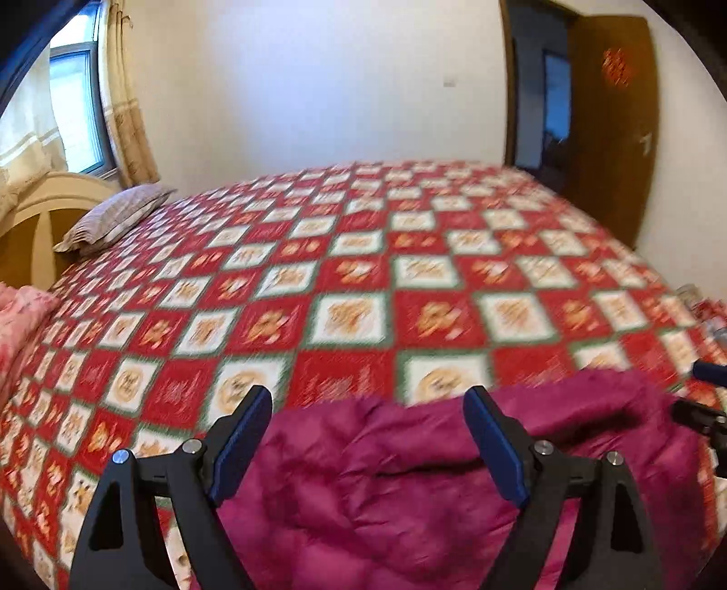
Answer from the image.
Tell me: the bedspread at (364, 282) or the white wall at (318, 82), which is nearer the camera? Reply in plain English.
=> The nearer one is the bedspread.
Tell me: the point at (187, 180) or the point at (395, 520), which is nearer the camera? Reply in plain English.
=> The nearer one is the point at (395, 520).
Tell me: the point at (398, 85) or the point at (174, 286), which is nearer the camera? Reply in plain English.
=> The nearer one is the point at (174, 286).
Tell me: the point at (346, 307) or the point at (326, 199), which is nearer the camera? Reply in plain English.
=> The nearer one is the point at (346, 307).
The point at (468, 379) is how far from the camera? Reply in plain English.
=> The depth is 23.0 cm.
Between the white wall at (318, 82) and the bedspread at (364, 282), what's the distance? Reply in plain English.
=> ~165.2 cm
